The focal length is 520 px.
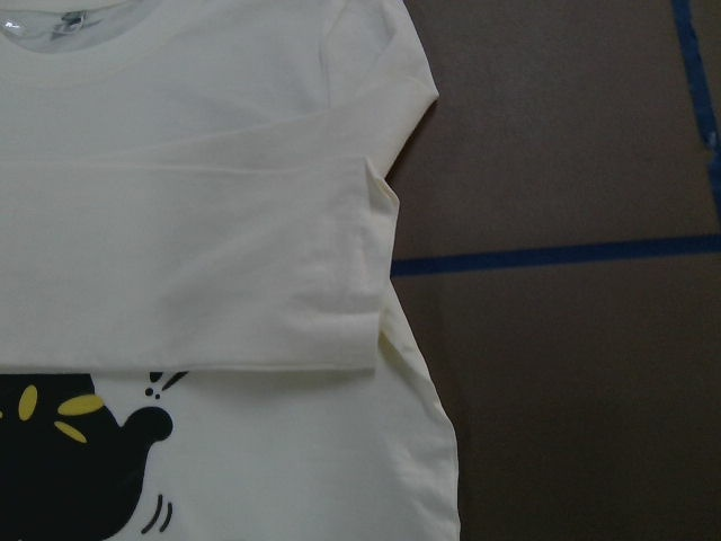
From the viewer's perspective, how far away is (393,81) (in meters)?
0.322

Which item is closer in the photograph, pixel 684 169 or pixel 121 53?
pixel 684 169

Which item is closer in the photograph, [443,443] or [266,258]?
[443,443]

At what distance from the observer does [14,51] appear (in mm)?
373

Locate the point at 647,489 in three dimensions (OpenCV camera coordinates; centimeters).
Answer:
(13.7, 10.6, 24.9)

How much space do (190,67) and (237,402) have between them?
222 millimetres

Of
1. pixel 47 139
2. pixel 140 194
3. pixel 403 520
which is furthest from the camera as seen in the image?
pixel 47 139

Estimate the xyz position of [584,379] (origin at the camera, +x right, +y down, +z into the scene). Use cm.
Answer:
(11.3, 5.6, 26.6)

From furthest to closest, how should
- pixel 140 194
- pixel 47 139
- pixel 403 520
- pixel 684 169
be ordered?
pixel 47 139 → pixel 140 194 → pixel 684 169 → pixel 403 520

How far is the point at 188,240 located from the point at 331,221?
0.088 metres

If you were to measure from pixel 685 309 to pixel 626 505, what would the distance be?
102 mm

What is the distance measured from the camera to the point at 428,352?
0.919ft

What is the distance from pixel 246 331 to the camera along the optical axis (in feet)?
0.964

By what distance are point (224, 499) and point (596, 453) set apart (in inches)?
7.51

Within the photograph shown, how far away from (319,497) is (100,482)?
0.403ft

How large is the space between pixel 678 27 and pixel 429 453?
0.936ft

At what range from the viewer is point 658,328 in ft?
0.875

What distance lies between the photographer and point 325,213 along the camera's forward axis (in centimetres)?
30.6

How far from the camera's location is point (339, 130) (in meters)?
0.320

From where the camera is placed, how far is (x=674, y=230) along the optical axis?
10.94 inches

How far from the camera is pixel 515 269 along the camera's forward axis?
28.5cm

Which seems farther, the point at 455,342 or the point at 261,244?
the point at 261,244

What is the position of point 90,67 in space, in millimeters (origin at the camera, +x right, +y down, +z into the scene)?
(-188, -140, 360)
